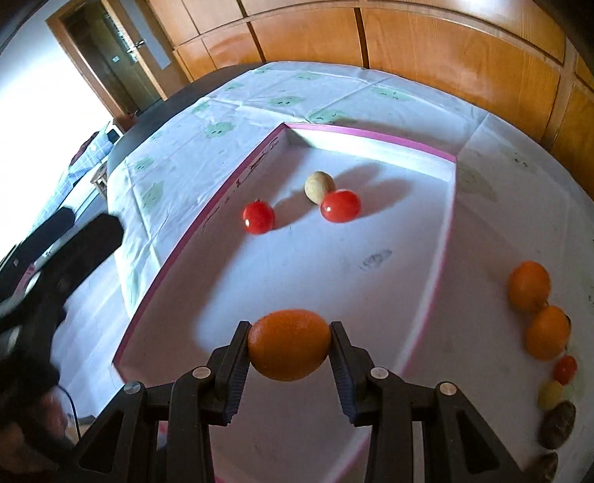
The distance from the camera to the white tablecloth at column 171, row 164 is 330 mm.
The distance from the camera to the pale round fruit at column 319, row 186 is 187 mm.
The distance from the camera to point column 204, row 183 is 272 mm.
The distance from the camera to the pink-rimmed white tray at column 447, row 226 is 138 mm.
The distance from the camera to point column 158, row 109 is 597 mm.
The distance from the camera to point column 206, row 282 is 189 mm.
